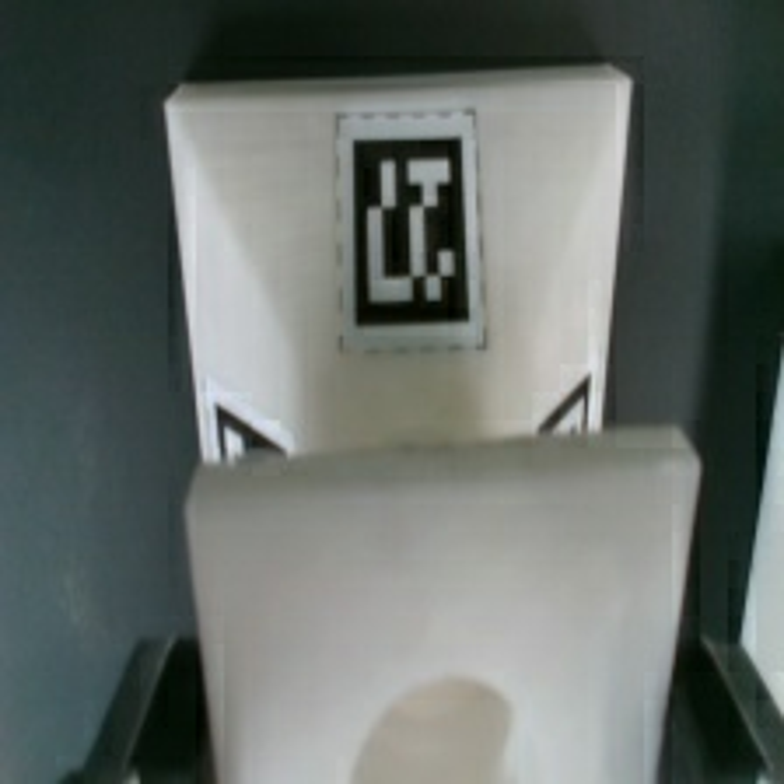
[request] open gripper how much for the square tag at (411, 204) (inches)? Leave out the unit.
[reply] 1.1
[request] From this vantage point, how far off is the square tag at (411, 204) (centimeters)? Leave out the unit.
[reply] 10.8
